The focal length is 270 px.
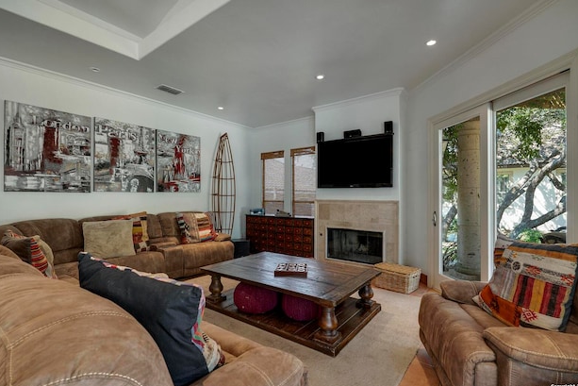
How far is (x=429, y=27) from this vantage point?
245cm

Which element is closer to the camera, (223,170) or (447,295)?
(447,295)

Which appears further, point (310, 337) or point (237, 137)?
point (237, 137)

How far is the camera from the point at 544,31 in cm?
208

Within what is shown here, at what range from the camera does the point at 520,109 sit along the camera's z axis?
2.41 meters

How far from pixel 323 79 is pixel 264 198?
309cm

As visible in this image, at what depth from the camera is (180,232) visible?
428 cm

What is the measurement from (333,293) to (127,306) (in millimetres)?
1564

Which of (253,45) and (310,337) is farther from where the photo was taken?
(253,45)

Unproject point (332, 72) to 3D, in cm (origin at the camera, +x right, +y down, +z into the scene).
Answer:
(54, -150, 332)

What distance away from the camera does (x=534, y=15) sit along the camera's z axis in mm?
2158

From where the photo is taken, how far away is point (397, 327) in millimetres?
2496

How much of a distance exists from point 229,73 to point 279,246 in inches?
123

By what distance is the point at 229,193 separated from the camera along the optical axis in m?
5.70

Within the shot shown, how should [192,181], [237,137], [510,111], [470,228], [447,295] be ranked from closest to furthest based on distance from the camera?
1. [447,295]
2. [510,111]
3. [470,228]
4. [192,181]
5. [237,137]

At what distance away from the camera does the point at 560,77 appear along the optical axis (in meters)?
2.02

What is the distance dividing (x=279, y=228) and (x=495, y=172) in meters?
3.43

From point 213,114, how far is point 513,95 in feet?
14.6

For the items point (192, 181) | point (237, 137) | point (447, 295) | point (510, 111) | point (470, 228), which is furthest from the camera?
point (237, 137)

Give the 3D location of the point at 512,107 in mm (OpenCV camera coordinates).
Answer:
(2075, -797, 2492)

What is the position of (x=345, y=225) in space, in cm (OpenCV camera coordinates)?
(92, 52, 436)

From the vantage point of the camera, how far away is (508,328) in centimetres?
129

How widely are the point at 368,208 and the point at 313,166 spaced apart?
1512mm
